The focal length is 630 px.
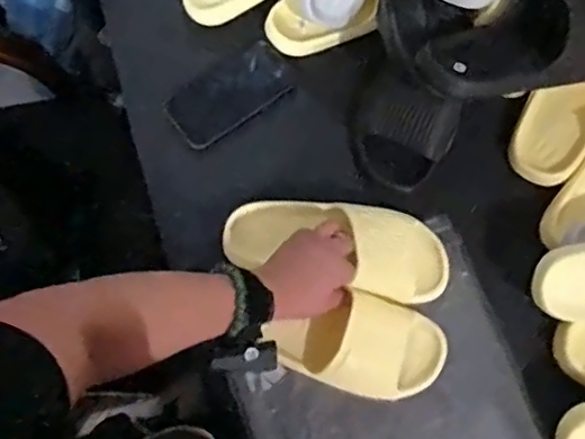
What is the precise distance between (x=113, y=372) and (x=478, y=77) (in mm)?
482

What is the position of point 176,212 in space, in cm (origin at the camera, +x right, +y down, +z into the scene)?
(-14.4, -0.9, 77.6)

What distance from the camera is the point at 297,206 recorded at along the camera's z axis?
725mm

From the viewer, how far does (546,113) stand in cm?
78.6

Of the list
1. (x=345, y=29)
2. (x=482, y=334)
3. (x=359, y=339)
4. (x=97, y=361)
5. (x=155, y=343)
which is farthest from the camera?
(x=345, y=29)

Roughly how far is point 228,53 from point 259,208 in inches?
8.97

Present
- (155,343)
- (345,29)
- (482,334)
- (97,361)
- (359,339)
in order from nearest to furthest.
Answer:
(97,361) → (155,343) → (359,339) → (482,334) → (345,29)

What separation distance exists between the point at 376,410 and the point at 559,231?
0.296 meters

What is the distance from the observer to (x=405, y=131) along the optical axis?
727 millimetres

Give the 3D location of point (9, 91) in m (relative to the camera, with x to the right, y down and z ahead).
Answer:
(-0.721, -0.326, 1.587)

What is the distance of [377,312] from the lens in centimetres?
67.6

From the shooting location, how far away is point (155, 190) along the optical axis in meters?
0.784

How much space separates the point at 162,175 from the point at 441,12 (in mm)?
382

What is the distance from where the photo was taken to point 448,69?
0.692m

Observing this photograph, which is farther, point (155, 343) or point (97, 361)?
point (155, 343)

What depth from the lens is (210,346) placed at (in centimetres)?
56.9

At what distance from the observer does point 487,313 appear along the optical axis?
0.736 m

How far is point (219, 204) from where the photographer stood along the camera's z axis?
30.42 inches

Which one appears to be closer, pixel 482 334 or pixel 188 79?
pixel 482 334

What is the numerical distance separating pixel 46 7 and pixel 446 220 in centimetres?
84.6

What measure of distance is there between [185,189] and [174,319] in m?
0.269

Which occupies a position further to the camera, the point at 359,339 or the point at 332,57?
the point at 332,57

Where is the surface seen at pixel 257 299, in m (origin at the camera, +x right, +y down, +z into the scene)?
(-0.033, 0.075, 0.586)
